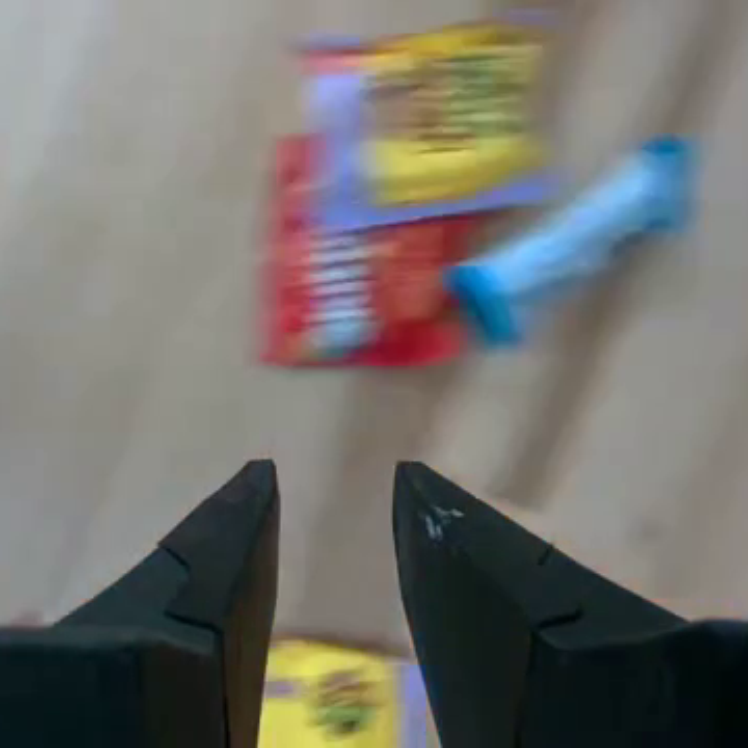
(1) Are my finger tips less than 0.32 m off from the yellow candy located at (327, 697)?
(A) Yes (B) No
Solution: A
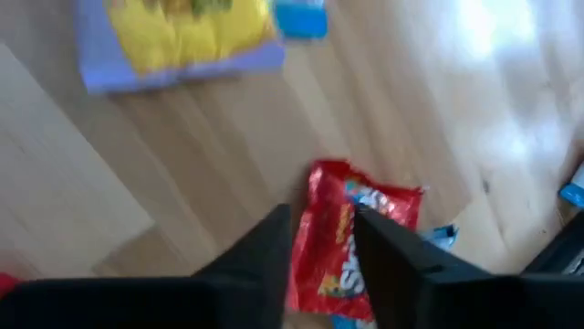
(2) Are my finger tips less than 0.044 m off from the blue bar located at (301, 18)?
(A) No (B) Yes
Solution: A
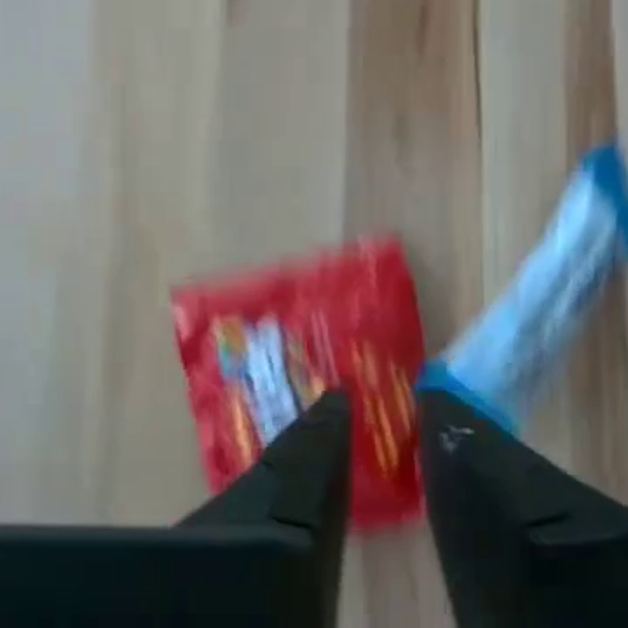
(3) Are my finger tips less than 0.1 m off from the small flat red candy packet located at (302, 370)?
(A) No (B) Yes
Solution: B
